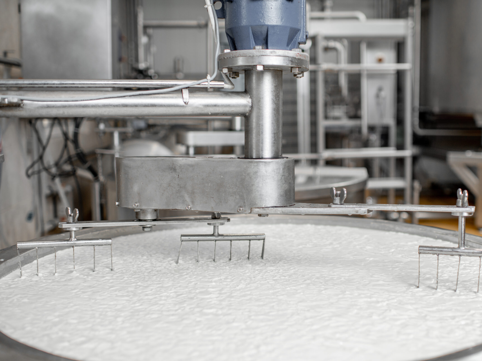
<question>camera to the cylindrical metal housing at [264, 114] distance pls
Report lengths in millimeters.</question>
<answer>2103 mm</answer>
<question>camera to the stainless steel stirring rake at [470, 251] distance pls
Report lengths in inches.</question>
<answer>79.1 in</answer>
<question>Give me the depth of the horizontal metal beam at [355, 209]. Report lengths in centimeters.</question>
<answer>201.6 cm</answer>
